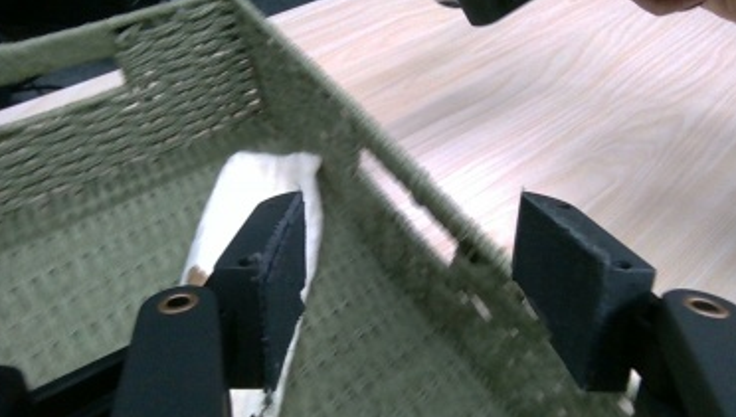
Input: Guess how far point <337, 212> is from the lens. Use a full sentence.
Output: Seen from the camera, point <337, 212> lies at a depth of 319 mm.
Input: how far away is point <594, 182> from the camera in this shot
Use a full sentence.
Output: From where the picture was taken, point <594, 182> is about 351 mm away.
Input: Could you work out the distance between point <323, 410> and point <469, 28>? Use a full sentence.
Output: Point <323, 410> and point <469, 28> sit about 413 mm from each other.
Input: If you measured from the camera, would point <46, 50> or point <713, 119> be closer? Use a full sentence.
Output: In this photo, of point <46, 50> and point <713, 119>, the one closer to the camera is point <46, 50>.
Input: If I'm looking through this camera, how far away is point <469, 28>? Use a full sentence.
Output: The depth of point <469, 28> is 473 mm.
